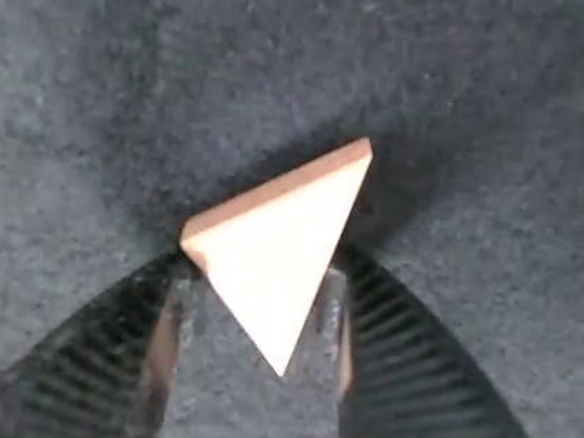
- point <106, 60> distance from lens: 3.7 in.
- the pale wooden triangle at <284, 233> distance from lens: 4.3 in.
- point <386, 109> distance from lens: 4.1 in.
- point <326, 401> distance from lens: 5.8 in.
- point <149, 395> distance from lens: 3.7 in.
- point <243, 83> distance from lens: 3.9 in.
